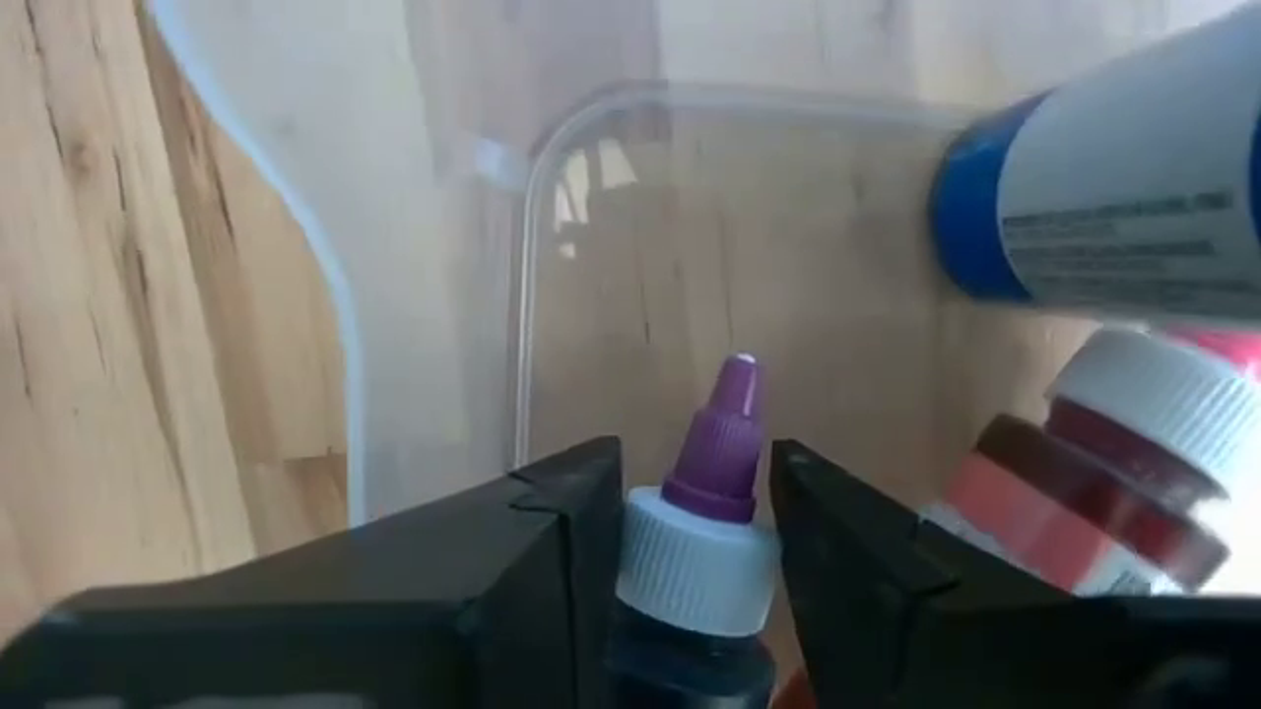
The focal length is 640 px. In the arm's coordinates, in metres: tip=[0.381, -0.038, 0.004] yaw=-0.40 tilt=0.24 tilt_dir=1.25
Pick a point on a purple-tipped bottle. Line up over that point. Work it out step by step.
Purple-tipped bottle: pixel (690, 658)
Going straight down, the gripper lands at: (706, 464)
Error right in the picture ≈ -0.004 m
Error up in the picture ≈ -0.022 m
Picture right, in the arm's axes = (cos(yaw), sin(yaw)) = (cos(-0.40), sin(-0.40)) = (0.921, -0.389)
Picture up, in the arm's axes = (-sin(yaw), cos(yaw)) = (0.389, 0.921)
Move = error right * picture right + error up * picture up = -0.004 * (0.921, -0.389) + (-0.022) * (0.389, 0.921) = (-0.012, -0.019) m
New position = tip + move = (0.381, -0.038) + (-0.012, -0.019) = (0.369, -0.057) m
Length of the move = sqrt((-0.012)^2 + (-0.019)^2) = 0.022 m
Lined up already (within 0.02 m)? 0.022 >= 0.02, so no
